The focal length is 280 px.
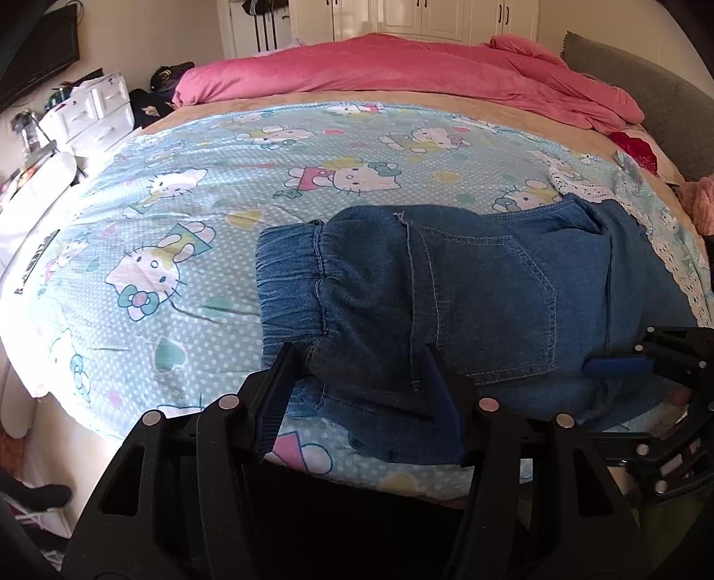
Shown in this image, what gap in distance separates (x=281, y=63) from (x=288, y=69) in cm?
4.0

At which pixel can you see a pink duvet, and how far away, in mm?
(401,67), 568 mm

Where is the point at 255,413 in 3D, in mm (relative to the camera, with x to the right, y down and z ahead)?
(-30, 38, 71)

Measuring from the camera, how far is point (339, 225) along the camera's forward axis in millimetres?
142

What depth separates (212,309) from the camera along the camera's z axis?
16.9 centimetres

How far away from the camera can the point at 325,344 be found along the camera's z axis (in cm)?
11.3

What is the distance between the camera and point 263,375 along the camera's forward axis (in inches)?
3.50

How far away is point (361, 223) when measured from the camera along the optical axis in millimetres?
147

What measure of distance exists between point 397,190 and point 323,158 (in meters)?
0.113

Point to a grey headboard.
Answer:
(646,98)

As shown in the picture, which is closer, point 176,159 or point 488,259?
point 488,259

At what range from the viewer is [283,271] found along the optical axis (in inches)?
5.13

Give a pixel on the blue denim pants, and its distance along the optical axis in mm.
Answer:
(469, 294), 140 mm

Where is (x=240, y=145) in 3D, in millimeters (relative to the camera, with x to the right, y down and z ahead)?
(-176, -212, 352)

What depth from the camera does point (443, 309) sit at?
0.426ft

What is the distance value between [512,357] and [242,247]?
20.4cm

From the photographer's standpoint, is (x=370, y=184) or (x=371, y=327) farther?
(x=370, y=184)

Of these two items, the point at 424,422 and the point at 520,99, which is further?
the point at 520,99

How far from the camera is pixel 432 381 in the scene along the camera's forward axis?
9.5 centimetres

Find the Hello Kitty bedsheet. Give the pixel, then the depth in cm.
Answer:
[214, 205], 24.9 cm

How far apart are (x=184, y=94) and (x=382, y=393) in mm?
1056
